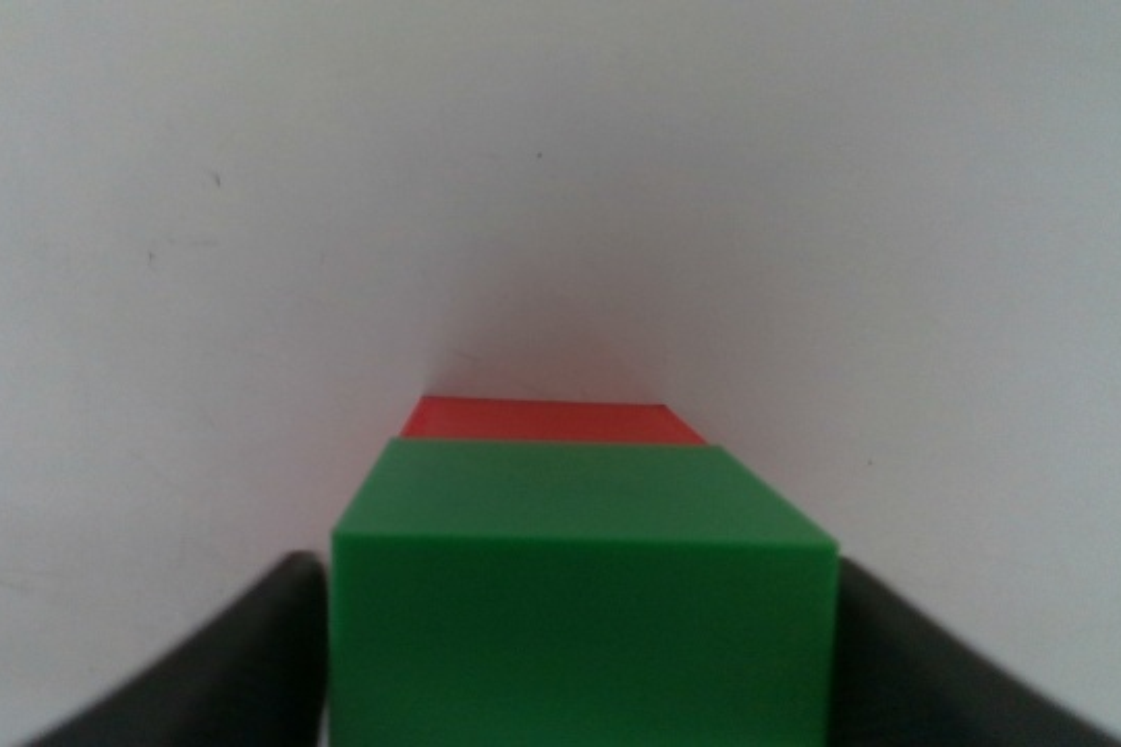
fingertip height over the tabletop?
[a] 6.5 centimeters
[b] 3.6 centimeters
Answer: a
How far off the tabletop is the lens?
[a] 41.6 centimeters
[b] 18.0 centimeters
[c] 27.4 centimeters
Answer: b
